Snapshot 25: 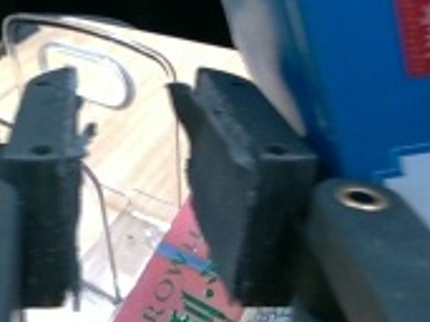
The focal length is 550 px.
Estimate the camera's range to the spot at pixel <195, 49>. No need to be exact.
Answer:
601 millimetres
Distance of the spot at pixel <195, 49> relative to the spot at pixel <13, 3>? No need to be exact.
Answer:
1122 millimetres
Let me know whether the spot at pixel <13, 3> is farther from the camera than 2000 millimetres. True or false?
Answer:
False
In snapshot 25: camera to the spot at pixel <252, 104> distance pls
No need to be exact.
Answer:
96 millimetres
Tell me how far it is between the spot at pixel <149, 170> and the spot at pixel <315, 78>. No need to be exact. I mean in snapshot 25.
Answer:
381 millimetres
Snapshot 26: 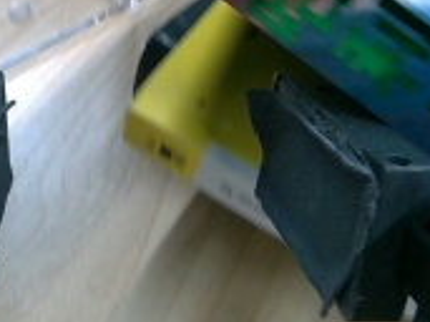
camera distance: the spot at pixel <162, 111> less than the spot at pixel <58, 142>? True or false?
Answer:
True
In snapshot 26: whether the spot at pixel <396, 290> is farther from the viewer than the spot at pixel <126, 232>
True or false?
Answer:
False
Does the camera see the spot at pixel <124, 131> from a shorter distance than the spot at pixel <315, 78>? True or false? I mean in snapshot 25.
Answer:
False
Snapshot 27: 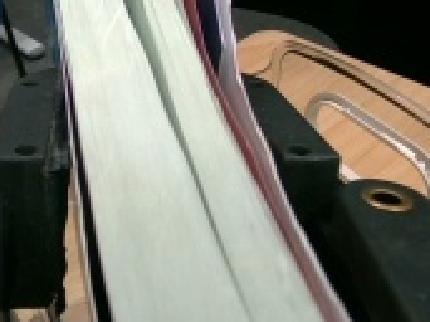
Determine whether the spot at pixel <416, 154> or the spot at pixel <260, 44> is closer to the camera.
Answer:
The spot at pixel <416, 154>
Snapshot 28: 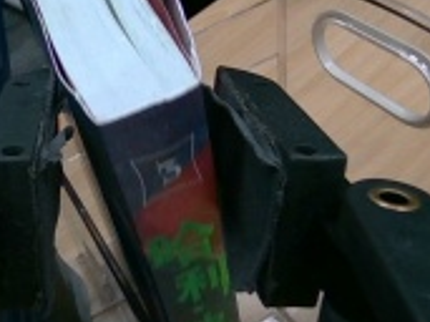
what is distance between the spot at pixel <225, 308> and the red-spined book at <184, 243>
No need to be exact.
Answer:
36 millimetres
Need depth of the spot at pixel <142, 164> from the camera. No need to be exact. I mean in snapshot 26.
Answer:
182 millimetres
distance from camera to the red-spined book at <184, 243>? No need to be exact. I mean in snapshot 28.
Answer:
90 millimetres
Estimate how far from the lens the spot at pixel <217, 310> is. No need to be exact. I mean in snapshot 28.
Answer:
120 millimetres
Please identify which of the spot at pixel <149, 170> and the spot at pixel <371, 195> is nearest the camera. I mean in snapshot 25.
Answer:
The spot at pixel <371, 195>
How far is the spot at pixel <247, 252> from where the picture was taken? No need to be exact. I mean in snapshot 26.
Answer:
173 millimetres
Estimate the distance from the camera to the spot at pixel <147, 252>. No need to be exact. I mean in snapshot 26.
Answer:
166 millimetres
